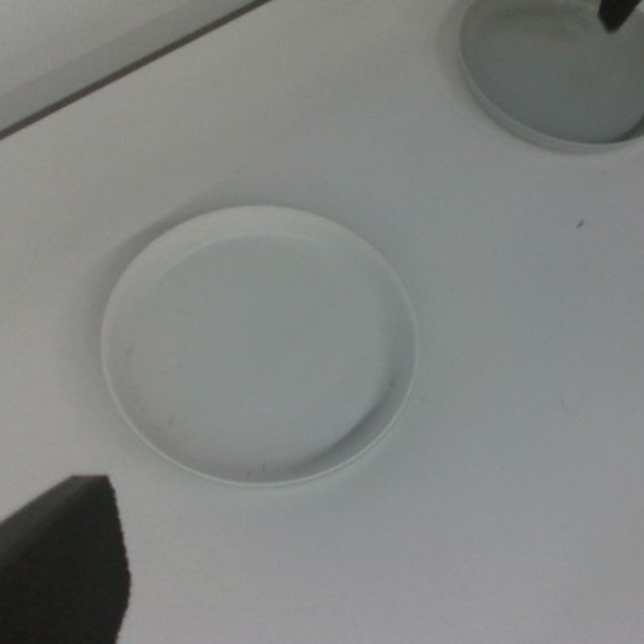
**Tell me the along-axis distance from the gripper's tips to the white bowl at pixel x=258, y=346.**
36.5cm.

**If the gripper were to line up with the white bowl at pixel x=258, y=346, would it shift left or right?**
Left.

